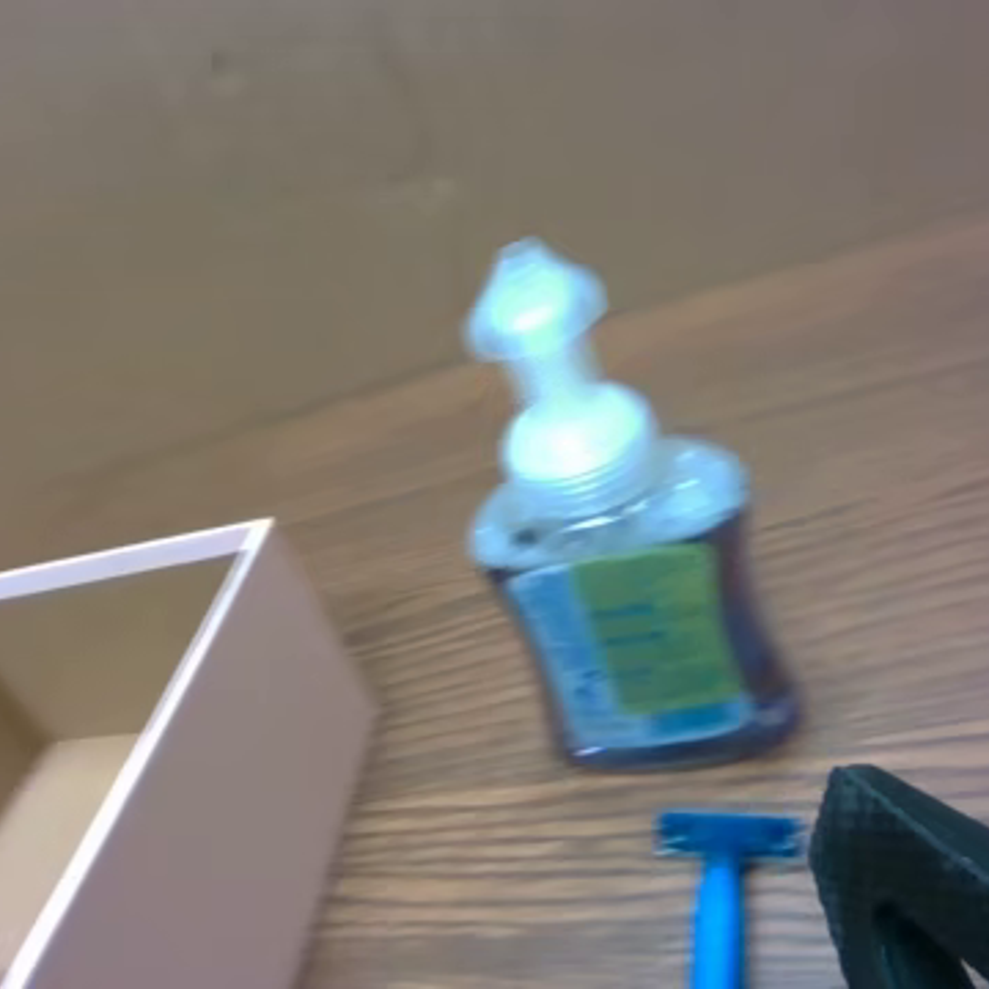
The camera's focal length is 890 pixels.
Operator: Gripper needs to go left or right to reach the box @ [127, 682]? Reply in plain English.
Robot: The answer is left.
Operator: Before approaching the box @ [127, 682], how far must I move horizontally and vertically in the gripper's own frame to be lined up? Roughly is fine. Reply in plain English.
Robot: You'd move 11 cm to the left and 17 cm down.
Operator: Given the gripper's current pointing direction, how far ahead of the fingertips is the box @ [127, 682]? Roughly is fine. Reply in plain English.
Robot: That'd be 26 cm.
